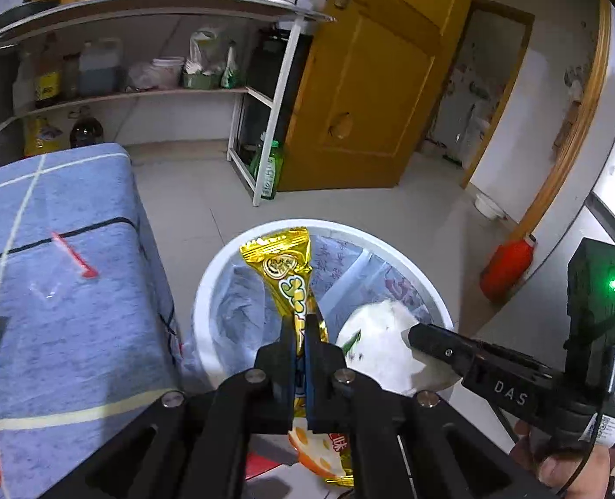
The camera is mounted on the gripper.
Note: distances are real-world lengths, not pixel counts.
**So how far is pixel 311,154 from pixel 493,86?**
329.9 centimeters.

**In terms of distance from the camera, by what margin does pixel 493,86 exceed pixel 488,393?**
228.2 centimeters.

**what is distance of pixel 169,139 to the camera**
102.6 centimeters.

